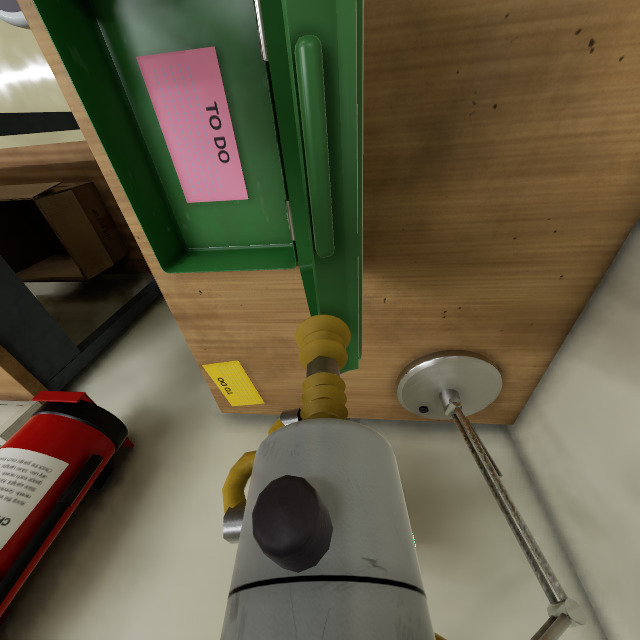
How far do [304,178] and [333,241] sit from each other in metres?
0.027

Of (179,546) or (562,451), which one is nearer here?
(562,451)

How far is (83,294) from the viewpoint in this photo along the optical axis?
1168 mm

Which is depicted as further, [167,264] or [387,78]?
[167,264]

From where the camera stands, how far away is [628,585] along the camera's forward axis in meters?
0.312

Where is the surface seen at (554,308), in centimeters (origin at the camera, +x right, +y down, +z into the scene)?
(31.7, -1.6, 37.4)

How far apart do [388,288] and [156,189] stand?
0.308m

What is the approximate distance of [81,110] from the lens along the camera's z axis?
0.288m

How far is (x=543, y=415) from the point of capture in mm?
452

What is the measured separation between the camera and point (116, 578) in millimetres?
420

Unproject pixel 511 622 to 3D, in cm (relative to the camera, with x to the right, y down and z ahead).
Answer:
(24.5, 38.7, 35.4)

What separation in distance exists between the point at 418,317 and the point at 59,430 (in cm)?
59.9

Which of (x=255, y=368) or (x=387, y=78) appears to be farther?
(x=255, y=368)

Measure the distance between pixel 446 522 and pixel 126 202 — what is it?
0.653m

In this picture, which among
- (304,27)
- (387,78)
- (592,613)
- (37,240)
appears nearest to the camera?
(304,27)

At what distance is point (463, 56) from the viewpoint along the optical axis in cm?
23.6

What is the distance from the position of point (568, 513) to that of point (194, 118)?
27.33 inches

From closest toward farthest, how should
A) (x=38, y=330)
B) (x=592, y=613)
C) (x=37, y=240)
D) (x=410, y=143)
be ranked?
(x=410, y=143), (x=592, y=613), (x=38, y=330), (x=37, y=240)

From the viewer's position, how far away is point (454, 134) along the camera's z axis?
269mm

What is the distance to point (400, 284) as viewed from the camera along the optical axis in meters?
0.375

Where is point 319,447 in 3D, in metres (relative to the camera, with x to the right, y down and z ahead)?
(0.000, 0.029, 0.063)

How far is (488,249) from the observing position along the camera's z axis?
334 mm

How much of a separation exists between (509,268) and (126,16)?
1.517 feet
